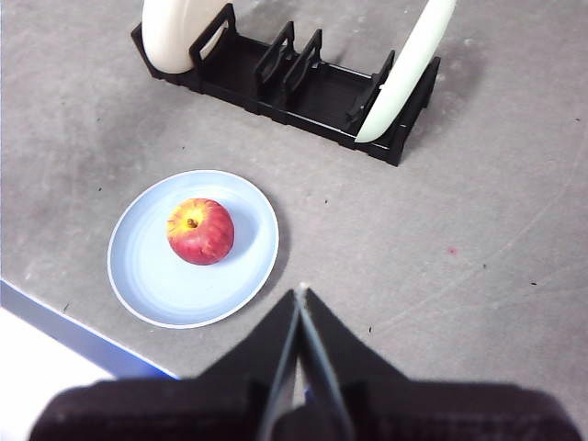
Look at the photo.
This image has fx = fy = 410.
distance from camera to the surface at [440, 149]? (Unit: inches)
21.2 inches
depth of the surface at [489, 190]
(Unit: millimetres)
506 millimetres
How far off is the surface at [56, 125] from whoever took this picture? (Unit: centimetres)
60.6 centimetres
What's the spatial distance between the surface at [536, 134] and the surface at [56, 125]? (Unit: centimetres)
66.2 centimetres
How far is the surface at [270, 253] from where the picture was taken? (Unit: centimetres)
47.6 centimetres
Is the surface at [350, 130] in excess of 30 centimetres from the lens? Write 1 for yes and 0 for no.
1
